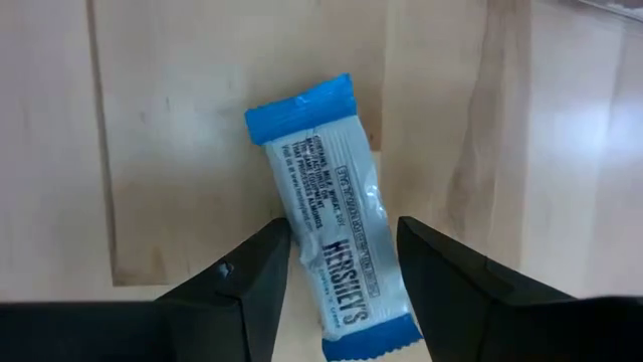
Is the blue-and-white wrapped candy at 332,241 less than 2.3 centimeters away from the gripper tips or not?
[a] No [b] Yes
b
